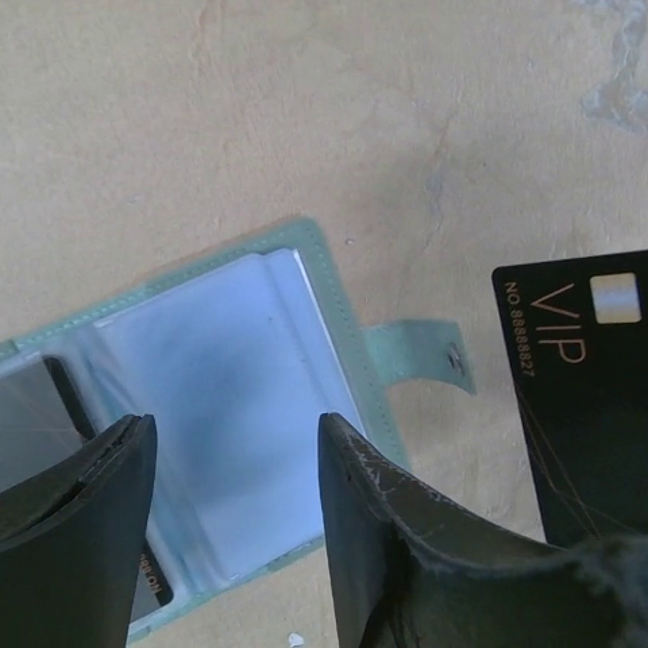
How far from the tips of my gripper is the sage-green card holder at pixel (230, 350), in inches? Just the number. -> 1.7
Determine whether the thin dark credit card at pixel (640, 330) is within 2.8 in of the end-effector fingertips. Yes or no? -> No
